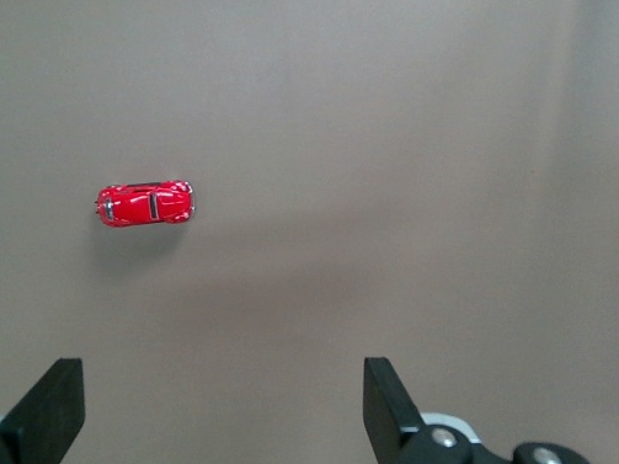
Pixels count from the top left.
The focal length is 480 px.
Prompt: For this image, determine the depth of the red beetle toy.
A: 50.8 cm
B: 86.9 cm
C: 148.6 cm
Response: A: 50.8 cm

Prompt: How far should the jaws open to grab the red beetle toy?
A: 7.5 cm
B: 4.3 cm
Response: B: 4.3 cm

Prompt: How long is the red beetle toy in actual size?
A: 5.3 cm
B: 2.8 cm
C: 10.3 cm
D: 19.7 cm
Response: C: 10.3 cm

